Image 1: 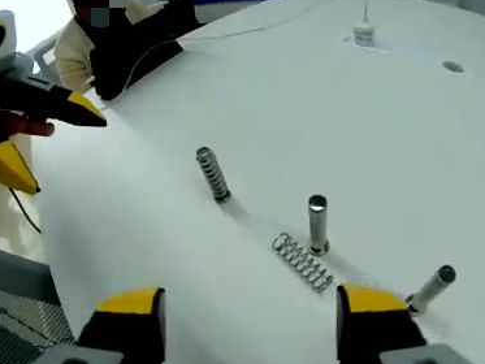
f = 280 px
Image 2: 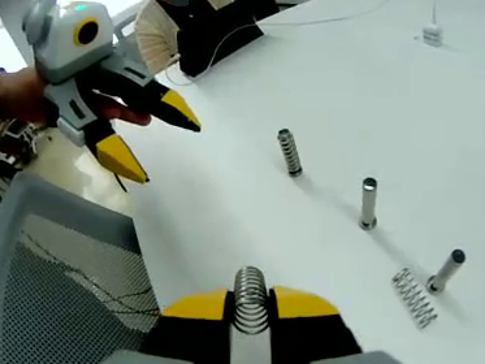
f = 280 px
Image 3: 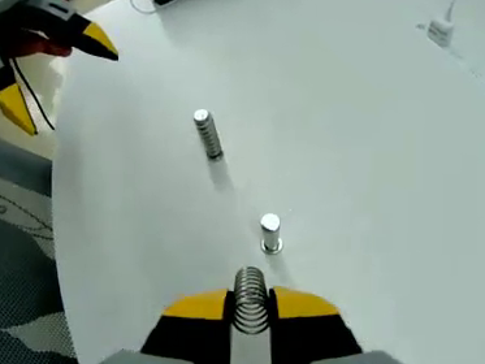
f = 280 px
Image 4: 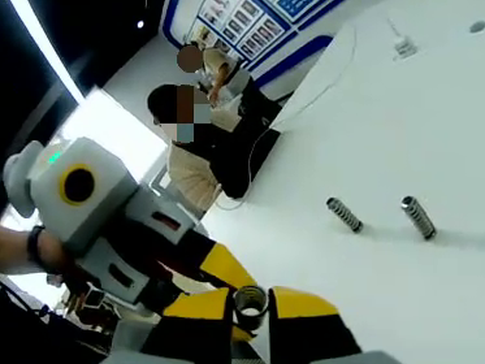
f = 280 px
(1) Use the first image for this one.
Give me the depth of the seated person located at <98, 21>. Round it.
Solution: 70 cm
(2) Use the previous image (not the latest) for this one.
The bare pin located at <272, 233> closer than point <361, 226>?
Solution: yes
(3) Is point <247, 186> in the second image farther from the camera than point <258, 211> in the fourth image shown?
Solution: no
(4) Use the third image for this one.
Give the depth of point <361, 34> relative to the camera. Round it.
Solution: 33 cm
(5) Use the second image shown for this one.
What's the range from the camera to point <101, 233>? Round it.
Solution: 31 cm
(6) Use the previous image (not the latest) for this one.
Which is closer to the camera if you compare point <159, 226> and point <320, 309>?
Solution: point <320, 309>
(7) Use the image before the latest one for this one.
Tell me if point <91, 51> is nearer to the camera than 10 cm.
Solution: no
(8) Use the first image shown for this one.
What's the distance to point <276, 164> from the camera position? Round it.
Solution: 27 cm
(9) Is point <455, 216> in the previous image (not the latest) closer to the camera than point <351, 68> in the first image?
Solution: yes
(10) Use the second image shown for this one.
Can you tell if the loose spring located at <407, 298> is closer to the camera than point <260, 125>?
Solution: yes
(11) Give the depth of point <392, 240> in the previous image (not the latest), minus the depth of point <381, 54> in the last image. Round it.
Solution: -35 cm
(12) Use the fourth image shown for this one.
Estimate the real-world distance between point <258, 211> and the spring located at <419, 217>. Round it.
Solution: 38 cm
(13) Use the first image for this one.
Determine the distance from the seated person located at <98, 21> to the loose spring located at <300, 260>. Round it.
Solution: 94 cm
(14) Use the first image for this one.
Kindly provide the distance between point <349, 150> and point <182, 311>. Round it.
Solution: 21 cm
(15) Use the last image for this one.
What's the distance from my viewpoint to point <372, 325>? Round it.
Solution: 21 cm
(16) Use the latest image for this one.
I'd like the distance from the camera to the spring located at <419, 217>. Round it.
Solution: 20 cm
